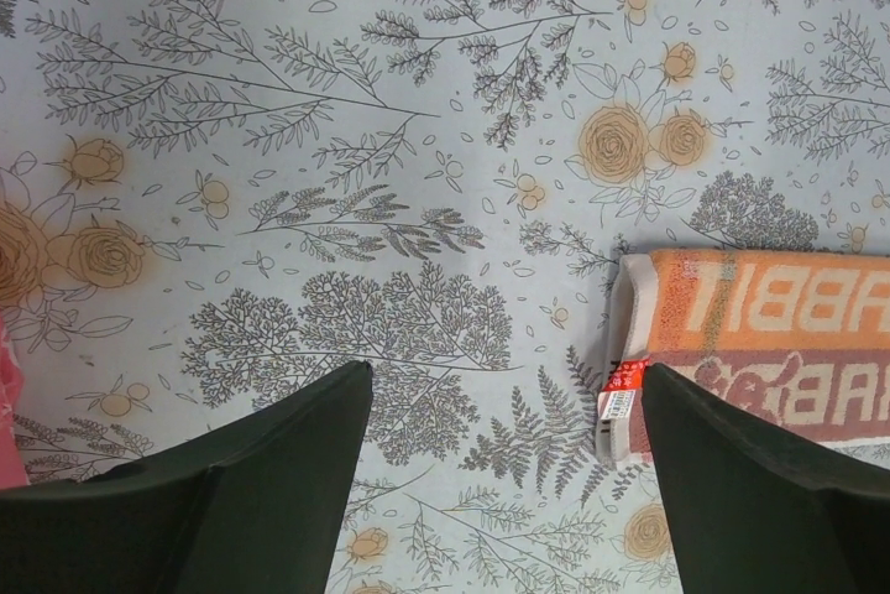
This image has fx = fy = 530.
The left/right gap between the gripper fingers and the towel near 868,349 measures twenty-three centimetres right.
The left/right gap between the gripper fingers and the cloth near 5,401 measures twenty centimetres left.
The towel near 868,349 lies at roughly thirty-four centimetres from the camera.
